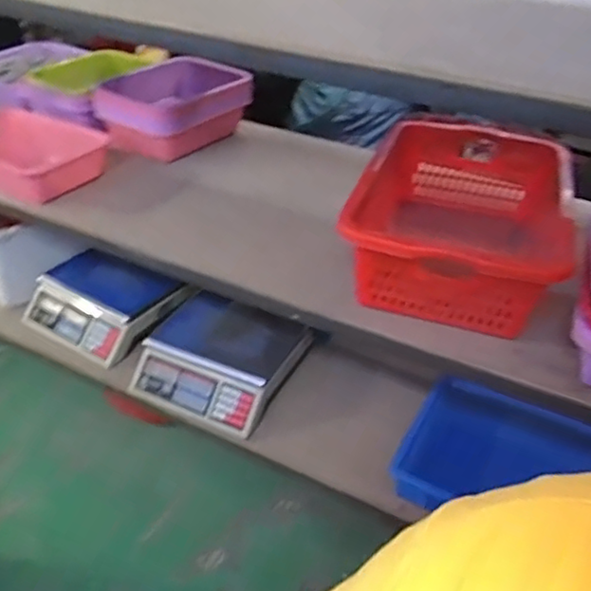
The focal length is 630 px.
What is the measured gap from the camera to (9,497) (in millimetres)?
1298

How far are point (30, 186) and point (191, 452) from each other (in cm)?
64.5

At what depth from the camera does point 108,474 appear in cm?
134.1

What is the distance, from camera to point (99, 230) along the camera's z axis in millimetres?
1079

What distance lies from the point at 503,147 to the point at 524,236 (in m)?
0.175

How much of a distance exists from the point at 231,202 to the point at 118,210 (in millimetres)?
210

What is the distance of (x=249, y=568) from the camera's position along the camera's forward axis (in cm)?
118.0

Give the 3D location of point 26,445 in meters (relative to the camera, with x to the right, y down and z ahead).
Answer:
(-0.584, 0.325, 1.368)

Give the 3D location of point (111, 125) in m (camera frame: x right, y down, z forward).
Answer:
(-0.381, -0.351, 1.307)

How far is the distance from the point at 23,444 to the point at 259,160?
0.795 meters

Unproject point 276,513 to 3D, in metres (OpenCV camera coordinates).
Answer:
(-0.037, 0.428, 1.240)

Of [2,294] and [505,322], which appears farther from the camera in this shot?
[2,294]

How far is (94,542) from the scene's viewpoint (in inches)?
49.31

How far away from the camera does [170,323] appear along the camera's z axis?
130.7cm

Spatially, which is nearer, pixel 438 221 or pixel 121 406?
pixel 438 221

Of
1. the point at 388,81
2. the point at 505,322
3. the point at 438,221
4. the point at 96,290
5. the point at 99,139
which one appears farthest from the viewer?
the point at 96,290

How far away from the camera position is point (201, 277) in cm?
100.1

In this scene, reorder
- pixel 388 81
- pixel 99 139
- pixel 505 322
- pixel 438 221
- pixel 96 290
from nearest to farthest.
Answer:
pixel 388 81 → pixel 505 322 → pixel 438 221 → pixel 99 139 → pixel 96 290

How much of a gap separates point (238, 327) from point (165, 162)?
37.1 centimetres

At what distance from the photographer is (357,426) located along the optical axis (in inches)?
45.18

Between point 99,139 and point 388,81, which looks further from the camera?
point 99,139

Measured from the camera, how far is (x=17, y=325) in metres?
1.430

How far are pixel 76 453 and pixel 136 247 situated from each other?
56.5 centimetres
